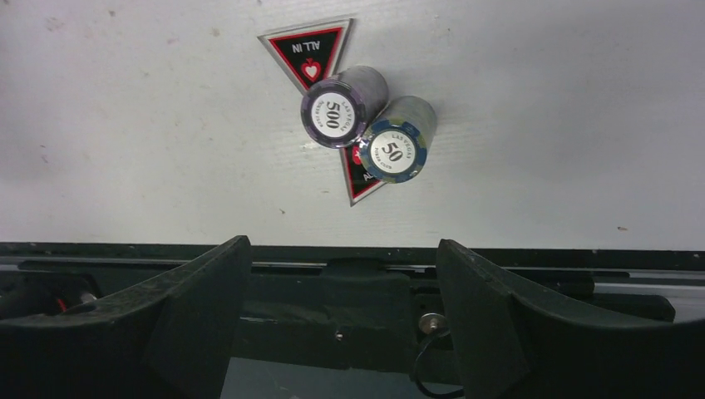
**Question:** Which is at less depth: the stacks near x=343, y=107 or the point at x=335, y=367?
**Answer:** That would be the stacks near x=343, y=107.

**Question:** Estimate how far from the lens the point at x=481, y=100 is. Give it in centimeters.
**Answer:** It's about 24.5 centimeters away.

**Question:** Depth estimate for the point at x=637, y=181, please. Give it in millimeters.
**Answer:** Somewhere near 242 millimeters.

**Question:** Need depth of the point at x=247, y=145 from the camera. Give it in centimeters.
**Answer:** About 31.2 centimeters.

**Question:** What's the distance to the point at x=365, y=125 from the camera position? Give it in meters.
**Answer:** Maybe 0.206 meters.

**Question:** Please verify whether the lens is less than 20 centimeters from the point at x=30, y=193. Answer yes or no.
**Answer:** no

